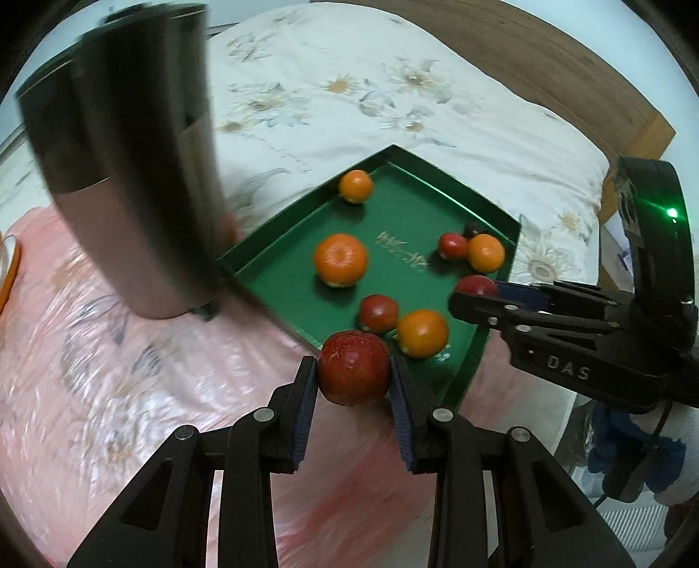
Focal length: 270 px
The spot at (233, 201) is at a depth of 0.272 m.
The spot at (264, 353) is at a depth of 0.197 m.
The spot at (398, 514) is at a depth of 0.141 m.
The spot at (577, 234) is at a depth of 0.363 m.
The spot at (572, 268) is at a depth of 0.313 m.
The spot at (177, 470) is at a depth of 0.049 m.
